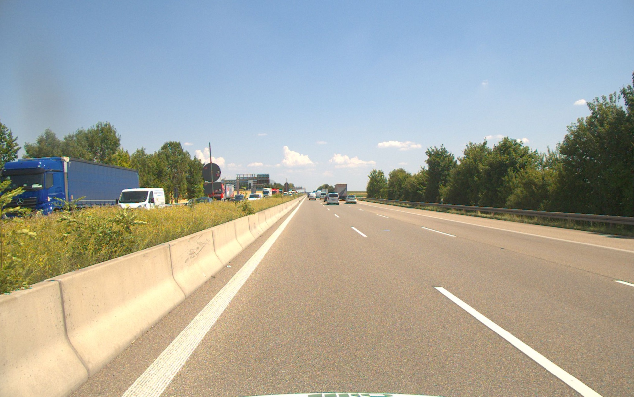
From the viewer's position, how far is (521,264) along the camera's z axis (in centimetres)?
1234

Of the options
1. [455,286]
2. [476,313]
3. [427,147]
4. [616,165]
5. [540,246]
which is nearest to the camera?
[476,313]

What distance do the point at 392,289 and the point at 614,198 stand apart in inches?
1011

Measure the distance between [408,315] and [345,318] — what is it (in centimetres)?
85

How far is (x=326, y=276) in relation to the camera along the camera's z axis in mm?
10400

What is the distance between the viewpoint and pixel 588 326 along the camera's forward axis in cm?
642

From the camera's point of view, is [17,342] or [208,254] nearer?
[17,342]

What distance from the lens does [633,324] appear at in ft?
21.4

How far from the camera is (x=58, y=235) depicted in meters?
6.50

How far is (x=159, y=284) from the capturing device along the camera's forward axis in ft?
23.5

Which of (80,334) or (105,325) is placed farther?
(105,325)

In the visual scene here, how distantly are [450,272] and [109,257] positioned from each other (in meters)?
6.95

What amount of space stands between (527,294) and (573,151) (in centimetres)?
2902

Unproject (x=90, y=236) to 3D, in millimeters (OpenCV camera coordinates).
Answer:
(-3000, 502, 6895)

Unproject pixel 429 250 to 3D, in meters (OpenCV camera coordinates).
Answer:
(3.10, 1.52, 15.42)

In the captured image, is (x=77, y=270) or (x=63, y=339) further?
(x=77, y=270)

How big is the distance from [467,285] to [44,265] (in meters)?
6.78

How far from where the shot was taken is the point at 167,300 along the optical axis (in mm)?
7050

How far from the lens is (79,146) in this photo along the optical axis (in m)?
58.3

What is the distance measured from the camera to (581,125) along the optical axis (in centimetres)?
3419

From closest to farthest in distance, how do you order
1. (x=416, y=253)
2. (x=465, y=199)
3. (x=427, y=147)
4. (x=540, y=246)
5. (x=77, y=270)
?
(x=77, y=270) < (x=416, y=253) < (x=540, y=246) < (x=465, y=199) < (x=427, y=147)

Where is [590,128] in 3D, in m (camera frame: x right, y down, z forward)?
(16.52, -3.88, 32.78)

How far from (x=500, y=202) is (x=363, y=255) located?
35.7 metres
